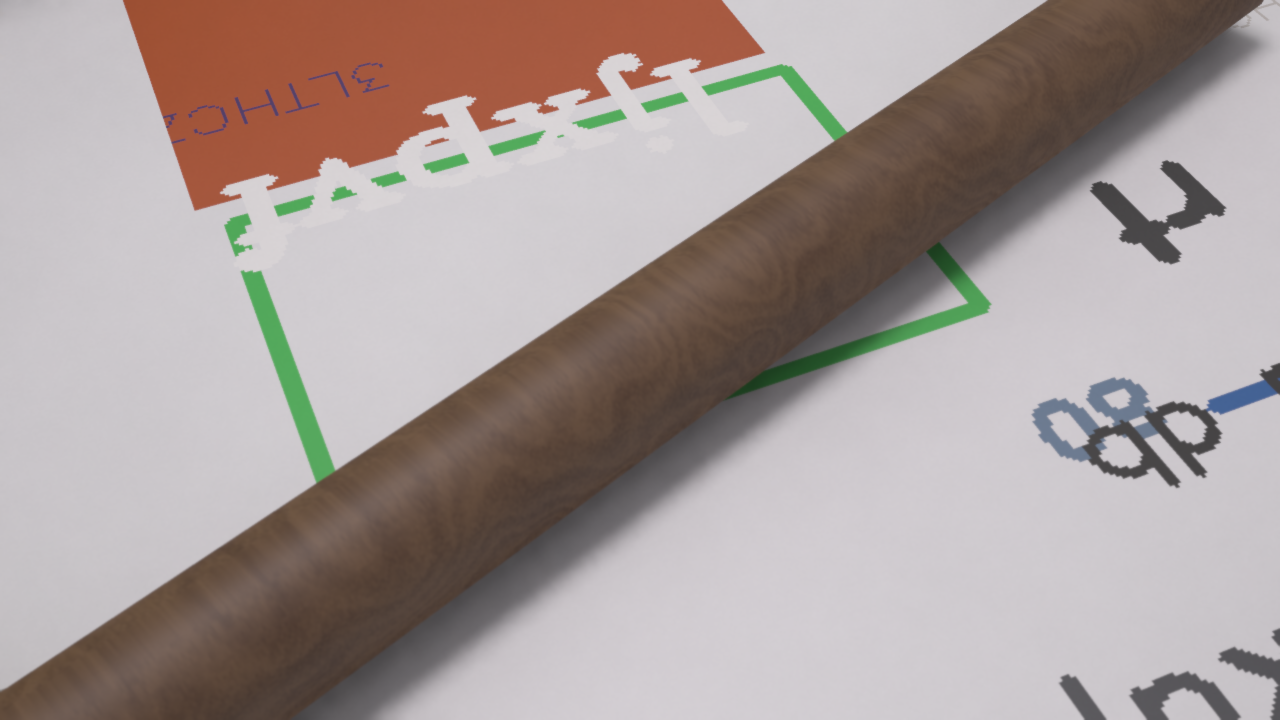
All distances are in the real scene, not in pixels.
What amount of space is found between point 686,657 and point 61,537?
9.9cm

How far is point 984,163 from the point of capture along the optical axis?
0.272 m

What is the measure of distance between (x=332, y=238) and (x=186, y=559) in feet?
0.243

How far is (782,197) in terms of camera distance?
25.8 cm

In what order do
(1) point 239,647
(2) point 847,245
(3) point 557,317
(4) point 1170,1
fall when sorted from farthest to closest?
(4) point 1170,1 > (3) point 557,317 > (2) point 847,245 > (1) point 239,647

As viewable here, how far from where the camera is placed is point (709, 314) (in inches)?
9.55

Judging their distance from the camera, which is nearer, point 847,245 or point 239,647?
point 239,647

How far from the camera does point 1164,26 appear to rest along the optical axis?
11.69 inches

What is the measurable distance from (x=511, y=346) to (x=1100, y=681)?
0.361 feet

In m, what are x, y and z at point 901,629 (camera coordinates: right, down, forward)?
(0.038, 0.039, 0.229)

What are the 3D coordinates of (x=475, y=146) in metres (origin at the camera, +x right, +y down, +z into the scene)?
(-0.032, -0.042, 0.311)

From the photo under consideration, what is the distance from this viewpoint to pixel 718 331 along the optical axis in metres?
0.243

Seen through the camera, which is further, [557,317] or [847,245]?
[557,317]

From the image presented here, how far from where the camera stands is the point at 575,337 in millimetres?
237

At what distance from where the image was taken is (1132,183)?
296 mm

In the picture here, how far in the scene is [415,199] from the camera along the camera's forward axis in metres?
0.300

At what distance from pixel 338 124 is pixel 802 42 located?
0.097 m

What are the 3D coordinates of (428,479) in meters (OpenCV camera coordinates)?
(-0.029, 0.016, 0.220)

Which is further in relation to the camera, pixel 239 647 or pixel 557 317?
pixel 557 317

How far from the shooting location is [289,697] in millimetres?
209

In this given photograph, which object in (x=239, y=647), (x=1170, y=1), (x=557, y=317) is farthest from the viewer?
(x=1170, y=1)

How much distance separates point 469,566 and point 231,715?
0.038 metres

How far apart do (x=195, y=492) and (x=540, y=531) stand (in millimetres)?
59
